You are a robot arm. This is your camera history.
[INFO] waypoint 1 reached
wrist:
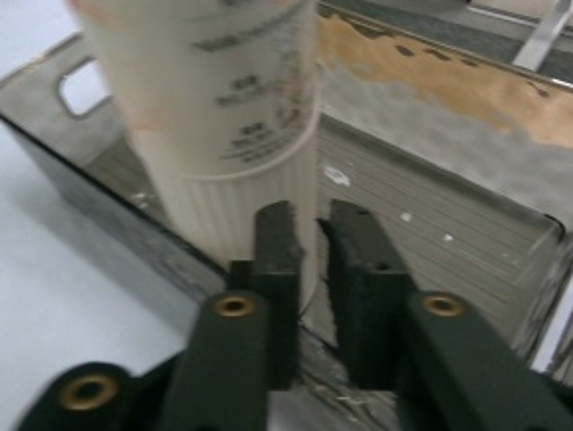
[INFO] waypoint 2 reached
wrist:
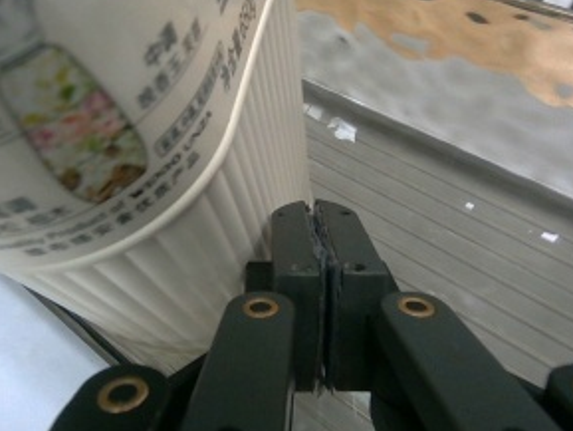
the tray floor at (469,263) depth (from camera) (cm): 17.3
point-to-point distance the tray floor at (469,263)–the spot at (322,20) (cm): 12.0
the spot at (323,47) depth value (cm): 20.1
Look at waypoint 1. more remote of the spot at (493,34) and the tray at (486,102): spot at (493,34)
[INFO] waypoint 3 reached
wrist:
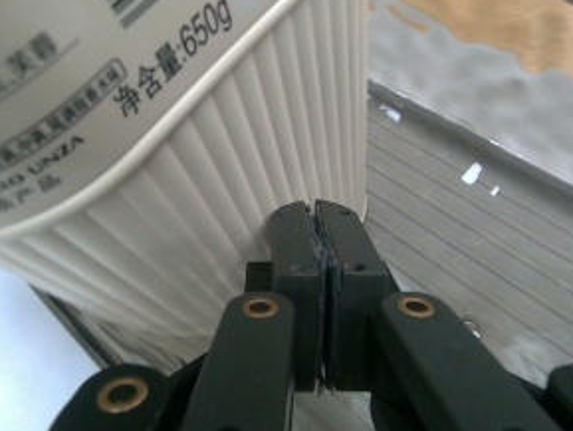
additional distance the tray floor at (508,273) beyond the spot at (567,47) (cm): 2.8
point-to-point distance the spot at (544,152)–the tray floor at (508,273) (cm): 5.1
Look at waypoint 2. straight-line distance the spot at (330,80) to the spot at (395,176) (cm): 6.1
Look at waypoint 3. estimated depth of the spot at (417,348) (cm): 6.1
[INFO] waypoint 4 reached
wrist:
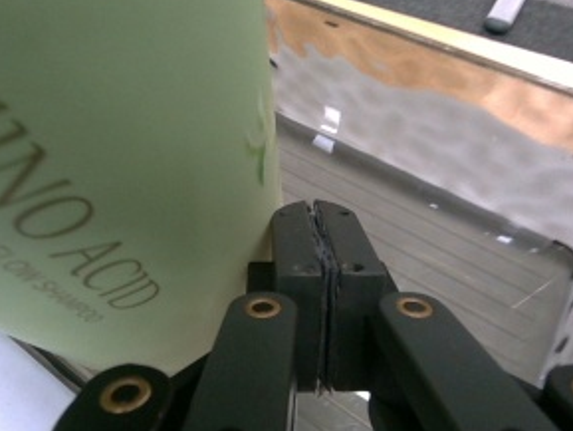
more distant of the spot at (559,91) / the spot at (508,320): spot at (508,320)
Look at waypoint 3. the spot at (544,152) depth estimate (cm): 17.1
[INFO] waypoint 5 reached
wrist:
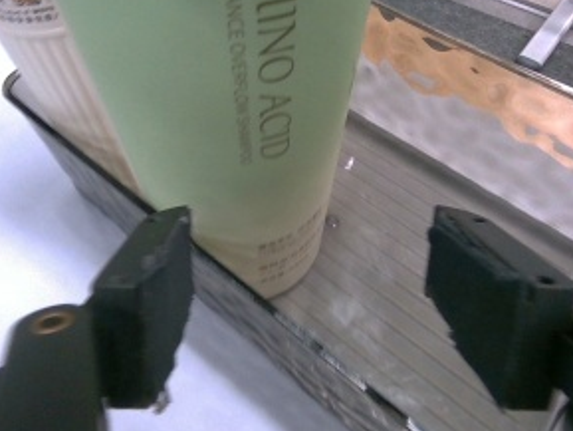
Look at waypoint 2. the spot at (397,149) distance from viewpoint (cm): 20.1
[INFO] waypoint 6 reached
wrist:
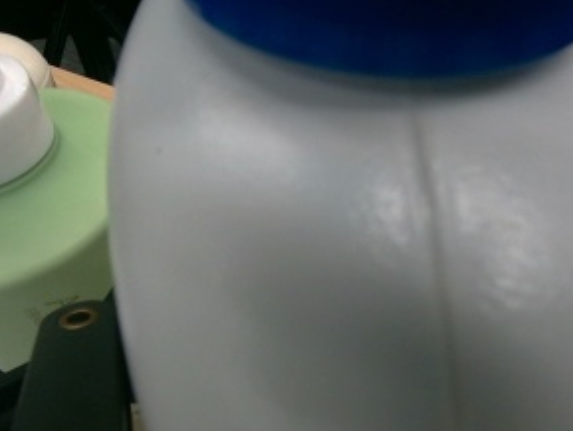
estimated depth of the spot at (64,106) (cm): 13.2
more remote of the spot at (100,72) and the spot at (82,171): spot at (100,72)
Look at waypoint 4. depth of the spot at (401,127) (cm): 19.4
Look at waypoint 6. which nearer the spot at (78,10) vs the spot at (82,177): spot at (82,177)
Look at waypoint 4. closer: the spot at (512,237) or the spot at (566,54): spot at (512,237)
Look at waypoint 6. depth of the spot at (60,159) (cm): 11.8
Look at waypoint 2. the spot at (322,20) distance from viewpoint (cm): 19.0
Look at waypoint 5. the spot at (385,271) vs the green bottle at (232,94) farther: spot at (385,271)
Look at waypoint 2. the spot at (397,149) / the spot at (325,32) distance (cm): 6.2
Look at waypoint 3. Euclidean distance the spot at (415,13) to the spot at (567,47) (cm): 5.4
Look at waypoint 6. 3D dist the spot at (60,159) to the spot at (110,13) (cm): 147.2
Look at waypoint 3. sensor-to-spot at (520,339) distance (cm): 15.0
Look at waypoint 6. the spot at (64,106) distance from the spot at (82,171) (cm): 3.5
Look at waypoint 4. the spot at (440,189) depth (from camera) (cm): 20.8
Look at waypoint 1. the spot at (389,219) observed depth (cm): 23.8
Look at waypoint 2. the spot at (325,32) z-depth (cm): 19.4
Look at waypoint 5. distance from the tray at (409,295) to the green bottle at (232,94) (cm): 15.5
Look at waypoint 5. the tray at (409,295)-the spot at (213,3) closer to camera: spot at (213,3)
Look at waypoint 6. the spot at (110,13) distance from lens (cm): 134.9
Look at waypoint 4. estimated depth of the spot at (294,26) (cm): 18.1
